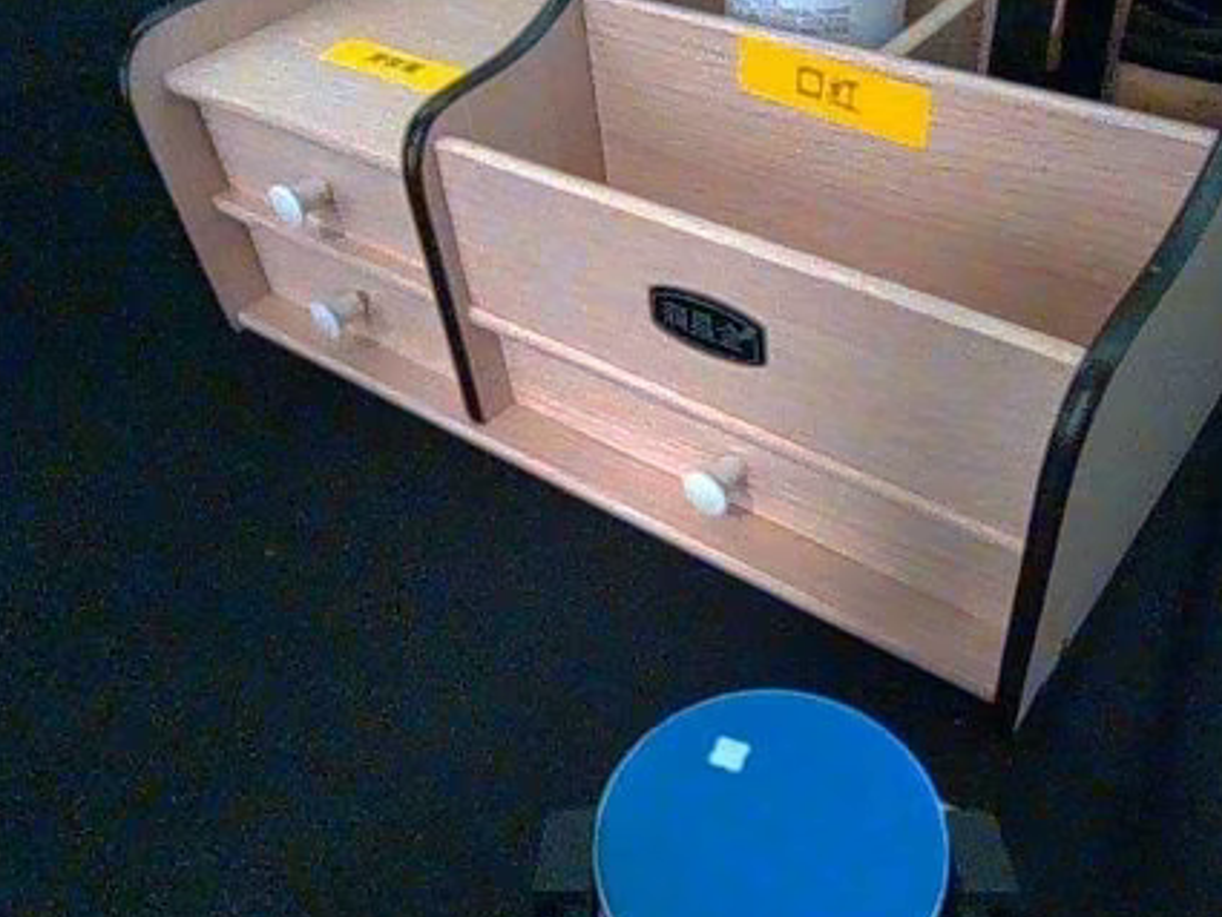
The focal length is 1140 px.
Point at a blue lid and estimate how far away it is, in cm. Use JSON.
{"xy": [772, 829], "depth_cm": 14.9}
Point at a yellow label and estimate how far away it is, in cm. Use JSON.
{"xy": [843, 93], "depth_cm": 25.5}
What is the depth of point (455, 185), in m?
0.267
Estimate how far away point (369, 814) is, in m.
0.242
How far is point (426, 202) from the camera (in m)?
0.268
